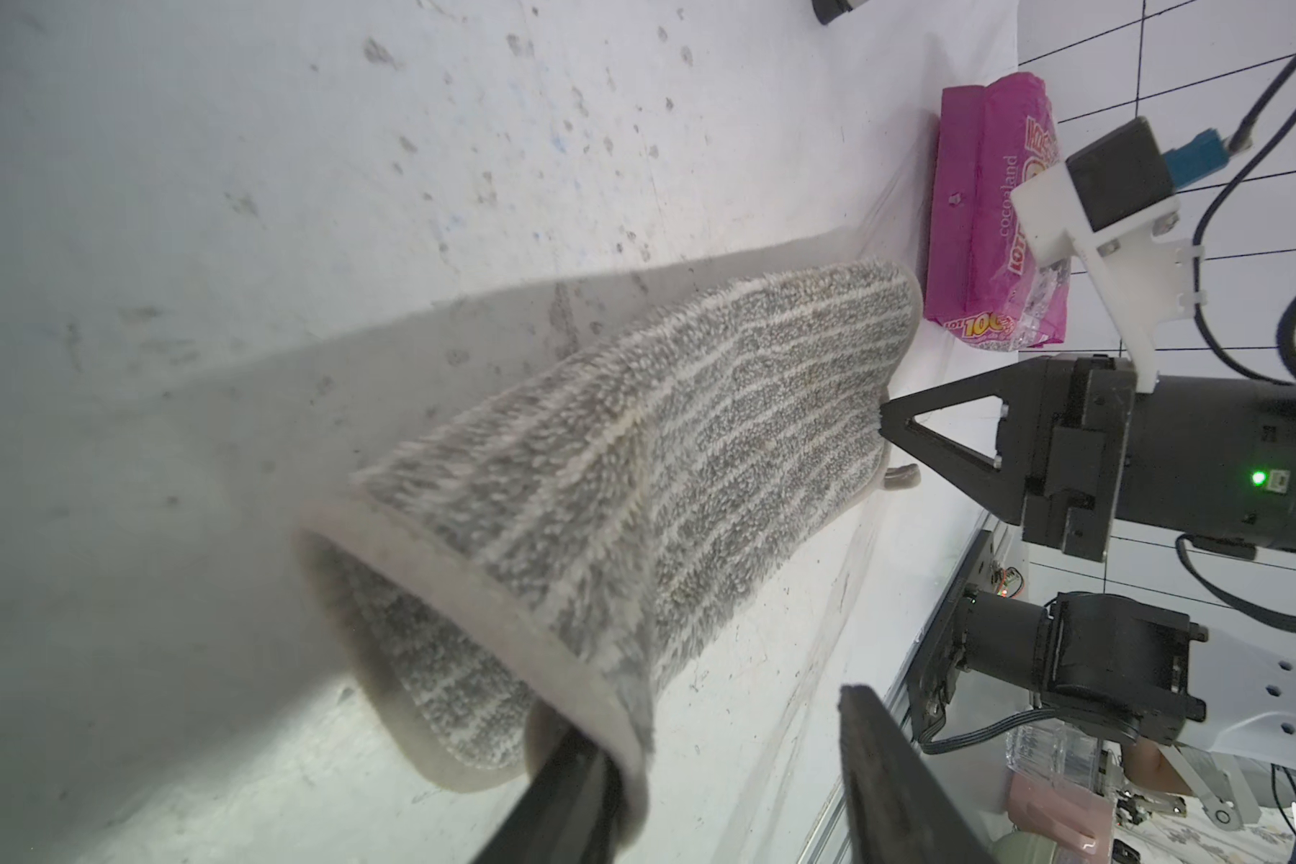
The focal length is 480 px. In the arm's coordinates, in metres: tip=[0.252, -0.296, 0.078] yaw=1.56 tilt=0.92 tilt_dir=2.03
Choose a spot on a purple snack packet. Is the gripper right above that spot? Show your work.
Purple snack packet: pixel (996, 298)
Where the gripper would land: (546, 614)
Error right in the image ~ 0.270 m
Error up in the image ~ 0.105 m
Image right, in the arm's axes = (cos(yaw), sin(yaw)) = (cos(1.56), sin(1.56)) = (0.011, 1.000)
Image up, in the arm's axes = (-sin(yaw), cos(yaw)) = (-1.000, 0.011)
Move = error right * image right + error up * image up = 0.270 * (0.011, 1.000) + 0.105 * (-1.000, 0.011) = (-0.102, 0.271) m
New position = tip + move = (0.252, -0.296) + (-0.102, 0.271) = (0.150, -0.025) m
Distance to move = sqrt((-0.102)**2 + 0.271**2) = 0.290 m
Lined up (within 0.02 m)? 0.290 >= 0.02, so no
